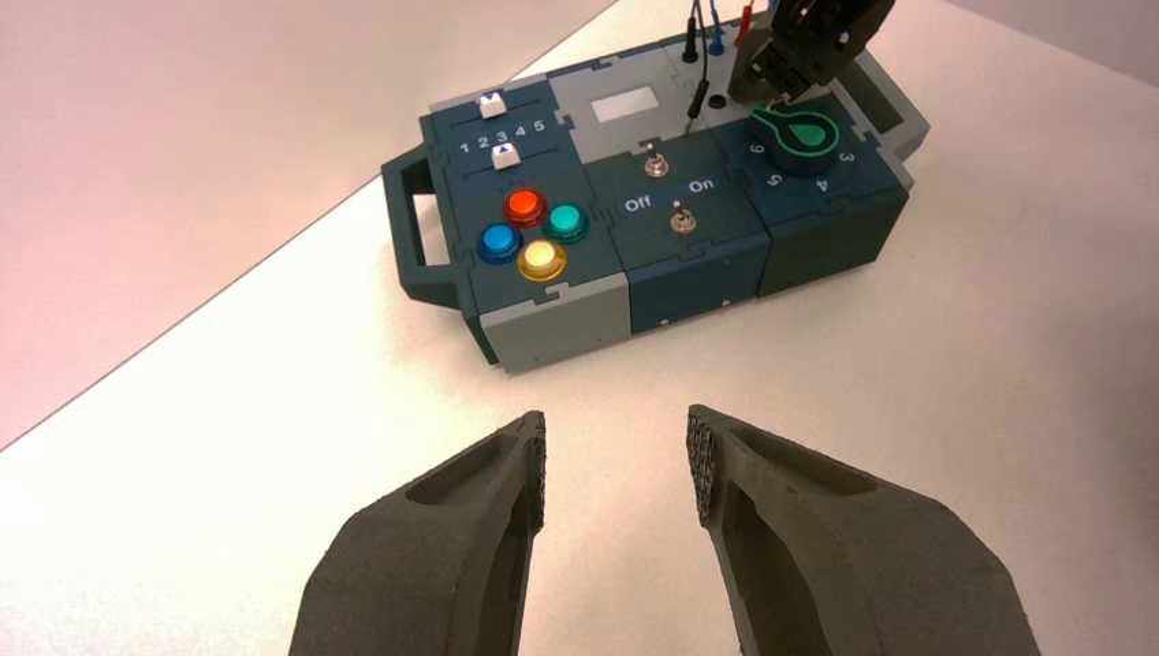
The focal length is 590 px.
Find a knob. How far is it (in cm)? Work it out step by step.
Pixel: (798, 135)
Endpoints: (760, 141), (837, 145)
Size in pixels = √((837 − 760)² + (145 − 141)²) = 77 px
Actual size ≈ 5.0 cm
Depth = focal length × actual size / size in pixels = 590 × 5.0 / 77 = 38.3 cm
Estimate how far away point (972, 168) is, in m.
0.502
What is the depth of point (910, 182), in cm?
39.9
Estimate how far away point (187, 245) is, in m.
0.472
